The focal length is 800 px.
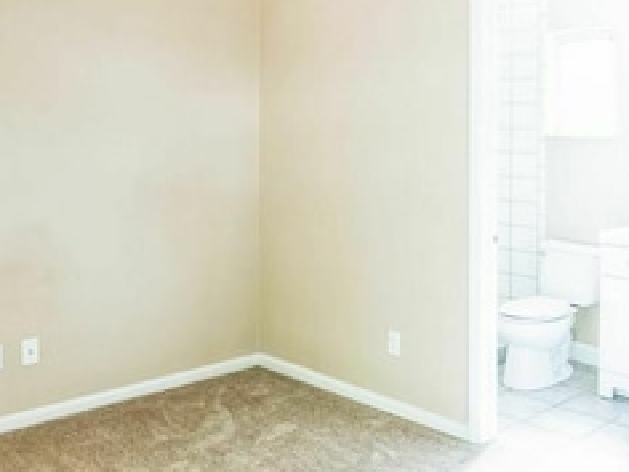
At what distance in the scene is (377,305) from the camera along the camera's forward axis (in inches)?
166

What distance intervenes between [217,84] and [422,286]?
1.70 m

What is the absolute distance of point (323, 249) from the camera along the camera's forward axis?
14.8 feet

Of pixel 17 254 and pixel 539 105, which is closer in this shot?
pixel 17 254

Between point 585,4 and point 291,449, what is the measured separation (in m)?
3.04

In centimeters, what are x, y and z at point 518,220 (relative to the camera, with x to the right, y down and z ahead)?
(133, -11, 510)

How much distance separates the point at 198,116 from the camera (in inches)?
180

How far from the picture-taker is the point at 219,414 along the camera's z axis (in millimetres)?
4216

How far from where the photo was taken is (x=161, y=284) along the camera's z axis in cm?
455

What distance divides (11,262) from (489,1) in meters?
2.60

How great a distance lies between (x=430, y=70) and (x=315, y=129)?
902 millimetres

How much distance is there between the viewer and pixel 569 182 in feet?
15.8

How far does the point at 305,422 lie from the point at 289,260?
1.02 meters

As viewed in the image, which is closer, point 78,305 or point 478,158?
point 478,158

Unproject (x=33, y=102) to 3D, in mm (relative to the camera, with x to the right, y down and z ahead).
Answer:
(-1370, -671, 3997)

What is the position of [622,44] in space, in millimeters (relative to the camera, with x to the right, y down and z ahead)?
(1809, -1122, 4443)

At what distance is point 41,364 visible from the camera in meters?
4.20

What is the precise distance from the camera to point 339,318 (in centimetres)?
444

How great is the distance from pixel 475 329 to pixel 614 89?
5.98 feet

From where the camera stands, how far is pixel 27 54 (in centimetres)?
394
